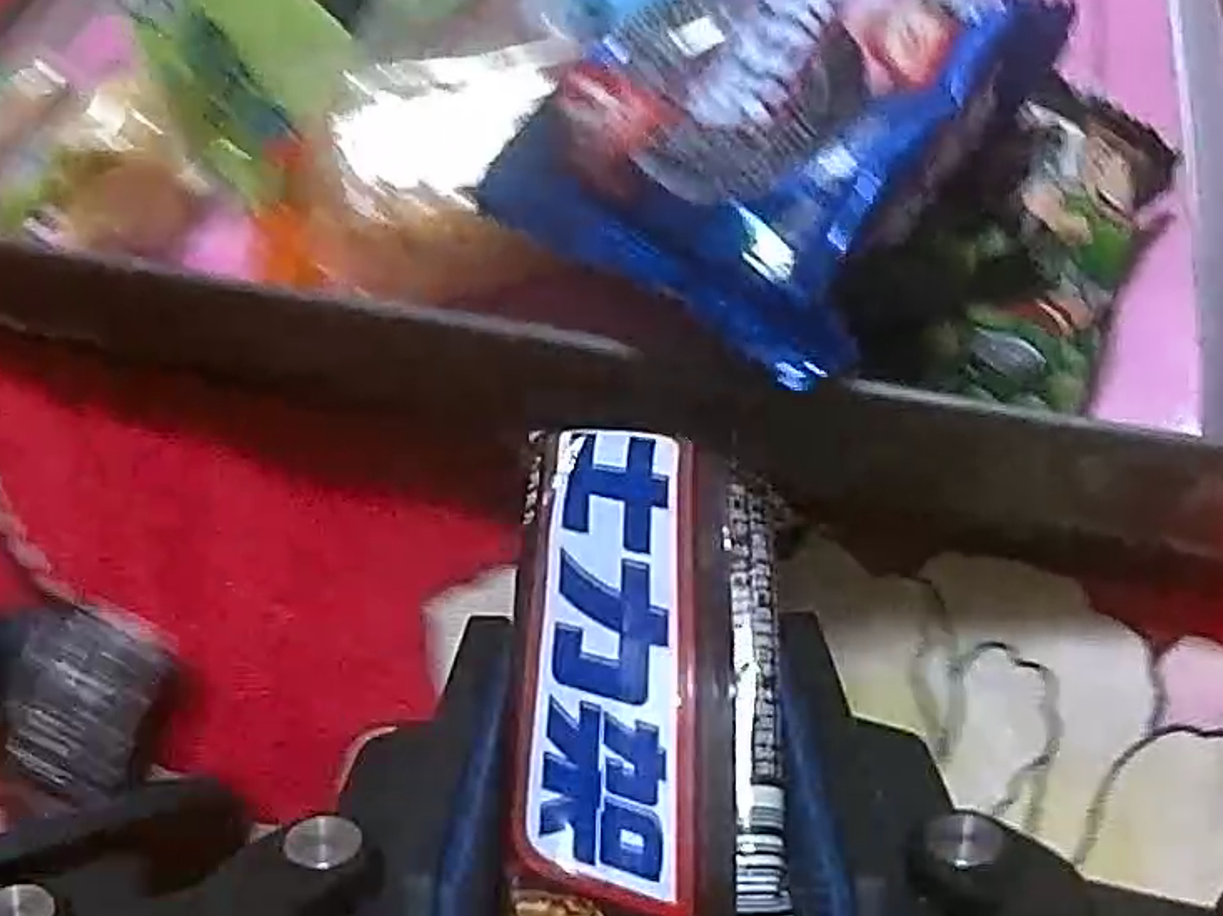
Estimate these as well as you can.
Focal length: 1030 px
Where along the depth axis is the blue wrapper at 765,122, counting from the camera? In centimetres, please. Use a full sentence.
Judging by eye, the blue wrapper at 765,122 is 12.1 centimeters from the camera.
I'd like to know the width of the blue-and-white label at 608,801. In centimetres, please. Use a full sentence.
The span of the blue-and-white label at 608,801 from edge to edge is 1.6 centimeters.
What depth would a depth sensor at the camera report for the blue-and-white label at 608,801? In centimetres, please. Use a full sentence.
The scene depth at the blue-and-white label at 608,801 is 9.3 centimeters.
